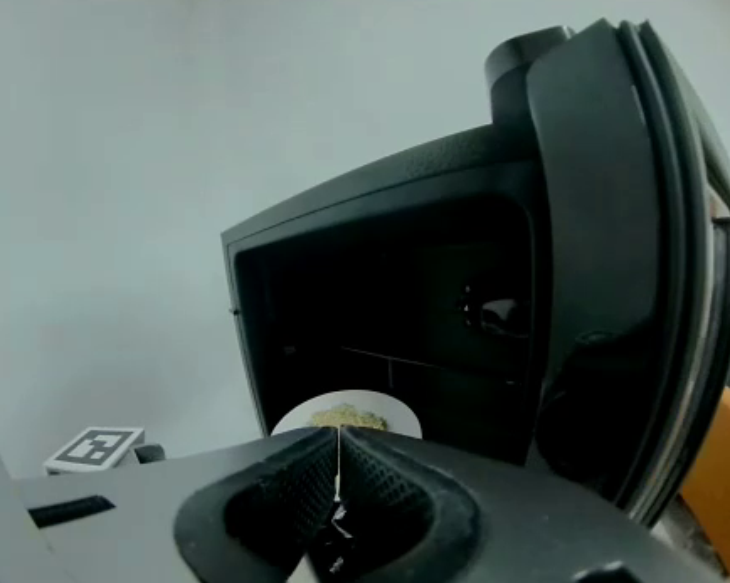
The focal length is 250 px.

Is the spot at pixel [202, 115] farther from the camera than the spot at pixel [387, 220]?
Yep.
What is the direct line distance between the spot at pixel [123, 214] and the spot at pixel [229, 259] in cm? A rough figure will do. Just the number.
69
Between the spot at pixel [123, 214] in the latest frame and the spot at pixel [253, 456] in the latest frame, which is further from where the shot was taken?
spot at pixel [123, 214] in the latest frame
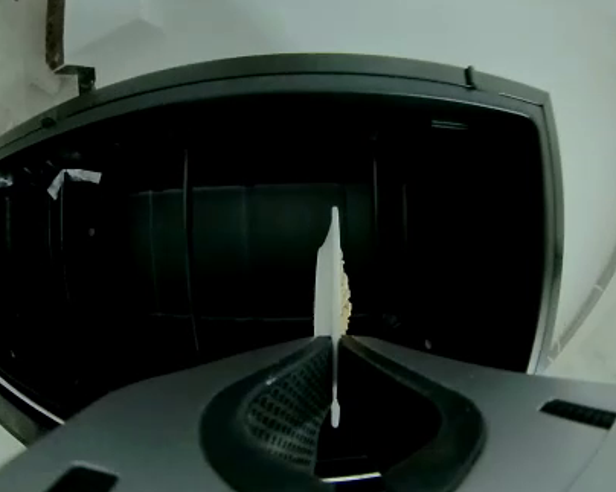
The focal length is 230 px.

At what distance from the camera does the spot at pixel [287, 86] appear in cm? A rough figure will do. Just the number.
14
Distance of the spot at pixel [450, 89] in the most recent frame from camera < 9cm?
Nope.
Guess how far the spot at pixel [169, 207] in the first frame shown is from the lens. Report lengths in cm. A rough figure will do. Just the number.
71
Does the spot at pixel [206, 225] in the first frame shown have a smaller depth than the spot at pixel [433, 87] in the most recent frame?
Nope.
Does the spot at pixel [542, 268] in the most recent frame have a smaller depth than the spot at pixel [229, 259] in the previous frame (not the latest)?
Yep.
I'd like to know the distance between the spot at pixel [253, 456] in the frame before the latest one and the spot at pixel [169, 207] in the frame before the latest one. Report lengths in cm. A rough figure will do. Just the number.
98
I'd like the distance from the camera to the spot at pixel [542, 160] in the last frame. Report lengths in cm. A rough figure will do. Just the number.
14
